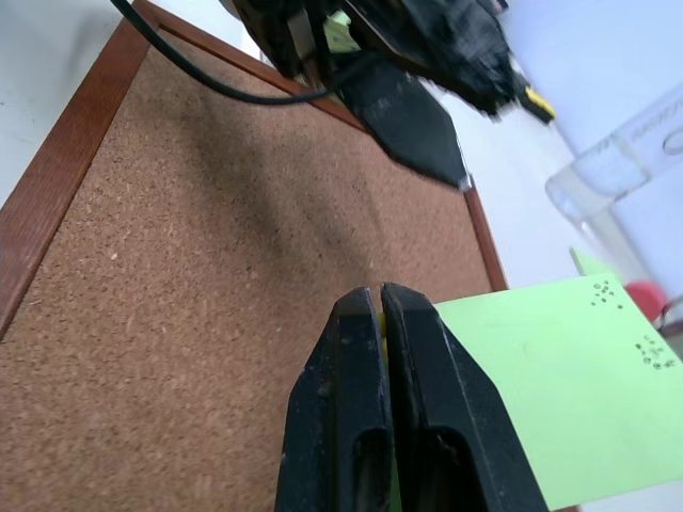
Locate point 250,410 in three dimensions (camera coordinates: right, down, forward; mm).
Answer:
(-32, 57, 155)

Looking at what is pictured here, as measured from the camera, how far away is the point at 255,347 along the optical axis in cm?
17.0

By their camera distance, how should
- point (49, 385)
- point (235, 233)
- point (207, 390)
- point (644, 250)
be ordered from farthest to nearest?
point (644, 250) > point (235, 233) > point (207, 390) > point (49, 385)

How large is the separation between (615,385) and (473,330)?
3.7 cm

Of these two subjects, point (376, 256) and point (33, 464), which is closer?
point (33, 464)

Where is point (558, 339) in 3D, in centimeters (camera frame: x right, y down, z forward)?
(6.1, 2.3, 11.5)

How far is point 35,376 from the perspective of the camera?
12.4 centimetres

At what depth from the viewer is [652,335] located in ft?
0.389

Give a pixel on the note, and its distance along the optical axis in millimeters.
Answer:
[555, 384], 106 millimeters

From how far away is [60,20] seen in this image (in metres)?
0.208

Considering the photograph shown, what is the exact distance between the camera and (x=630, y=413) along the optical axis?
0.101 meters

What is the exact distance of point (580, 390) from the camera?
0.105 m

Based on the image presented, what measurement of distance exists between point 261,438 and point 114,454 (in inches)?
1.90

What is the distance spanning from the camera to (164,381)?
0.471 ft

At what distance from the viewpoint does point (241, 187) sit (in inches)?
8.42

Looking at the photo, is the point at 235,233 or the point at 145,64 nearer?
the point at 235,233

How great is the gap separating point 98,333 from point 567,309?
14.8cm

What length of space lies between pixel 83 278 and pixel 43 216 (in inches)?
1.08
